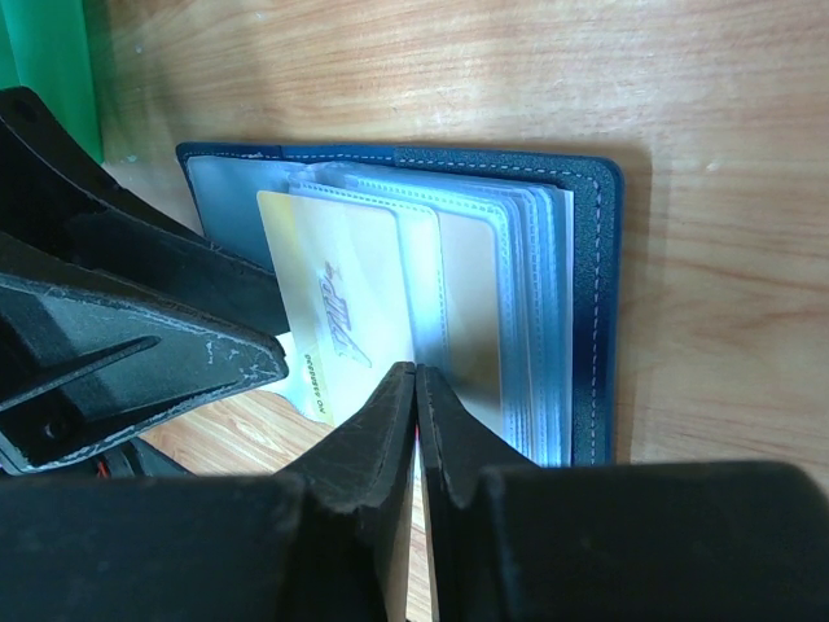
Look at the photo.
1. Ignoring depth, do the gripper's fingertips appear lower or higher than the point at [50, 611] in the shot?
Higher.
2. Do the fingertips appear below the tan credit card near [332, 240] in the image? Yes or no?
Yes.
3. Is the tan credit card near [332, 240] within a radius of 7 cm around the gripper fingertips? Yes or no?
Yes.
